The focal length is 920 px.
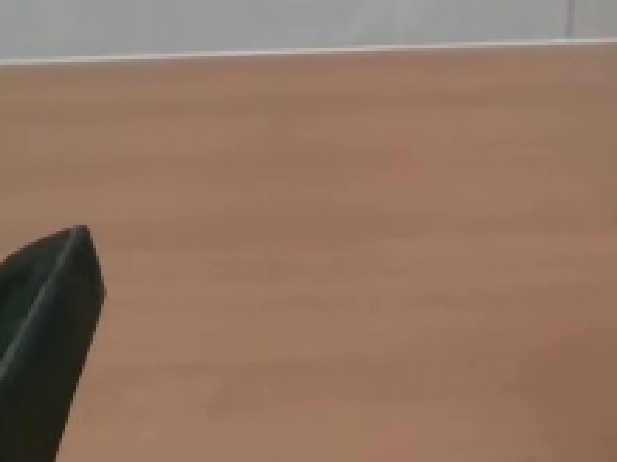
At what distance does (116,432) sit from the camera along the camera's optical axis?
44.4 centimetres

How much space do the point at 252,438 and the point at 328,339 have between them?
0.273ft

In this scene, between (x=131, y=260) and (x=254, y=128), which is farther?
(x=254, y=128)

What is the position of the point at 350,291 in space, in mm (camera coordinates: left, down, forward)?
(-25, 36, 534)

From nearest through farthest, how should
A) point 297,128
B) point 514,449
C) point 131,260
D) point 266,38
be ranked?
1. point 514,449
2. point 131,260
3. point 297,128
4. point 266,38

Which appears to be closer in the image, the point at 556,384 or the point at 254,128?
the point at 556,384

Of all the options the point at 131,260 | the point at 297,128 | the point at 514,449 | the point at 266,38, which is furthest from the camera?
the point at 266,38

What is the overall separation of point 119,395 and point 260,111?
35.3cm

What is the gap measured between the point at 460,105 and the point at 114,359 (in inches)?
15.23

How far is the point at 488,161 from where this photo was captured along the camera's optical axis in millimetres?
667

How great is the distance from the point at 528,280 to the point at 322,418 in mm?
163

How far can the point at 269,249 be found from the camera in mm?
580

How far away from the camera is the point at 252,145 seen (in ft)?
2.337

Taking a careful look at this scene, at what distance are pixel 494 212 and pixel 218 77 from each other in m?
0.335

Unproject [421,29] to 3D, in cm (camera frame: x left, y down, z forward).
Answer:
(-10.8, -18.9, 87.5)

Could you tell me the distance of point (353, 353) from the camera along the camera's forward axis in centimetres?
48.5

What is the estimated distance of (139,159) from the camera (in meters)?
0.699

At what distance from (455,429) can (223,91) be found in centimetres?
45.4

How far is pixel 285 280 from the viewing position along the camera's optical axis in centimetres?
54.7

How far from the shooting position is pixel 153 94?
806 mm

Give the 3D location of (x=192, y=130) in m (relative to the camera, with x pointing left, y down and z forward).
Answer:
(0.090, -0.077, 0.739)

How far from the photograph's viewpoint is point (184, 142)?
2.375 ft

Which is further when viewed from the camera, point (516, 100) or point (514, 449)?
point (516, 100)
